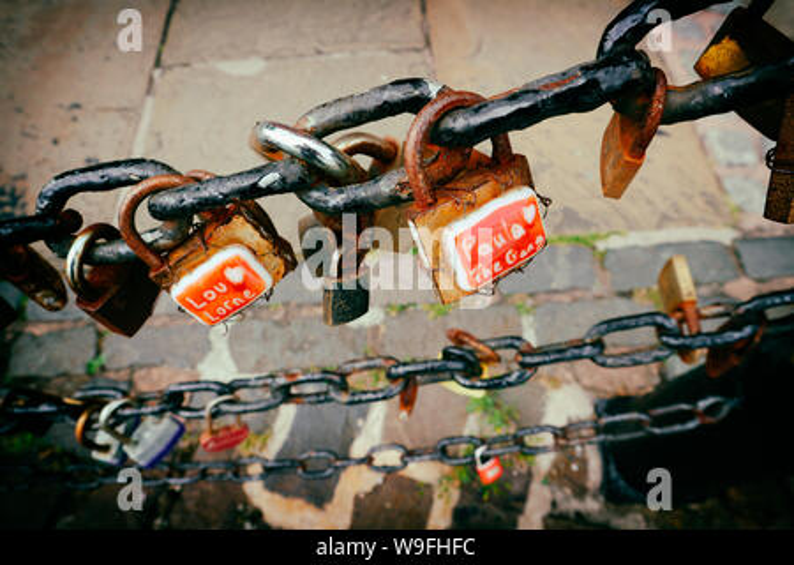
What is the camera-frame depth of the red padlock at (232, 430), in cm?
41.2
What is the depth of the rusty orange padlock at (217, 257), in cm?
26.7
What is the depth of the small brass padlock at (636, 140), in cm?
24.4
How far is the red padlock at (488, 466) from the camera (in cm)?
42.7
